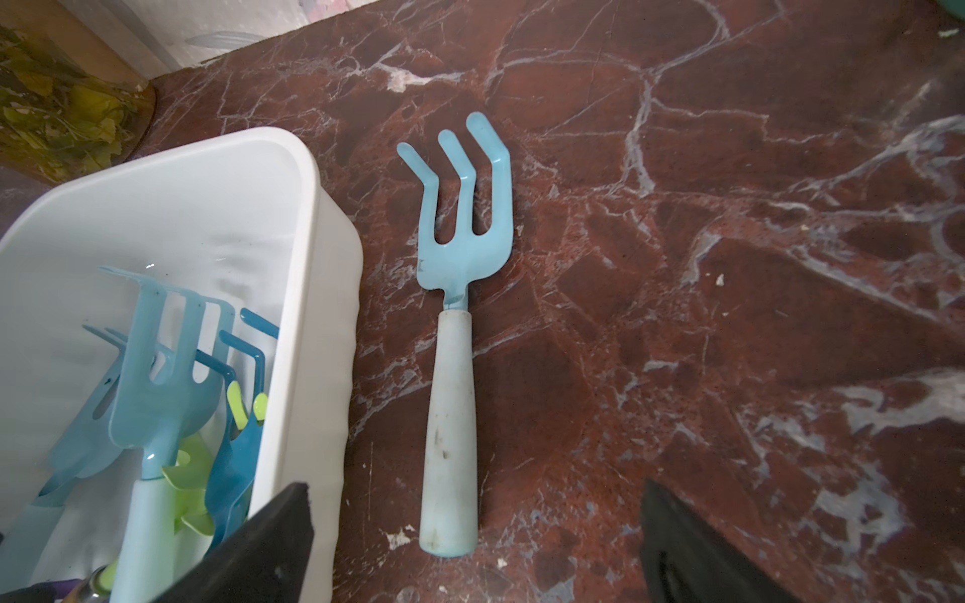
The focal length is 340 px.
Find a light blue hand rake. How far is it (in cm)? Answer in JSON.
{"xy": [457, 262], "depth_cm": 19.6}
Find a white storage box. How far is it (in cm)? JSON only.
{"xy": [216, 216], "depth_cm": 22.8}
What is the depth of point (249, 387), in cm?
21.5
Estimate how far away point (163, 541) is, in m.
0.173
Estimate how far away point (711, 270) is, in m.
0.165
